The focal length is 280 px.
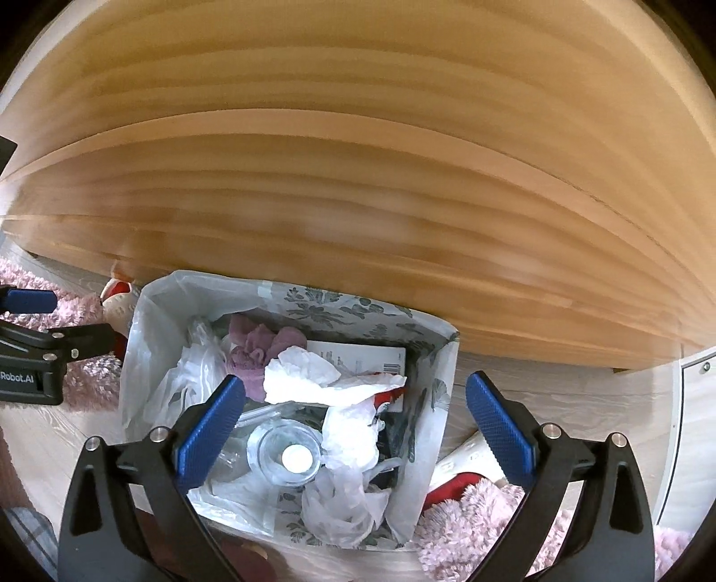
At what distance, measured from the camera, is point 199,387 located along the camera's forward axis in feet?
0.669

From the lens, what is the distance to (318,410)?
0.260 m

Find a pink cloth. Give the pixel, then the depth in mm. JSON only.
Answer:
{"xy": [255, 349], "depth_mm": 231}

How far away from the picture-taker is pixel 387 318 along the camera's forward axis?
205mm

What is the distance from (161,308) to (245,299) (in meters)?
0.093

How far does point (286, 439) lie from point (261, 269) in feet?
0.591

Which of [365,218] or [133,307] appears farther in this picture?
[133,307]

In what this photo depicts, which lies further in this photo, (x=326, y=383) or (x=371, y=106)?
(x=326, y=383)

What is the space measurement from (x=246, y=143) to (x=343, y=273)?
99 millimetres

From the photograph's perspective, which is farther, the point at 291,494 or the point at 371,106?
the point at 291,494

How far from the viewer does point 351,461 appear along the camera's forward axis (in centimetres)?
16.8

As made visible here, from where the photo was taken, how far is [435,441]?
0.173 meters

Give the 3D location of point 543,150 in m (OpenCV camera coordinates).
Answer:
(0.059, -0.046, 0.063)

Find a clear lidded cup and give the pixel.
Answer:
[291,452]

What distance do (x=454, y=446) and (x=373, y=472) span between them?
21.7 cm

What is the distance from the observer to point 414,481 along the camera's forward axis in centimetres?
16.7

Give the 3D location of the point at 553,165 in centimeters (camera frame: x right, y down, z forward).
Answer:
(6.6, -4.4, 6.7)

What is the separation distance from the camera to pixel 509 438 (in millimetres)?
66

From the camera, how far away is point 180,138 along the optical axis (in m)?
0.079
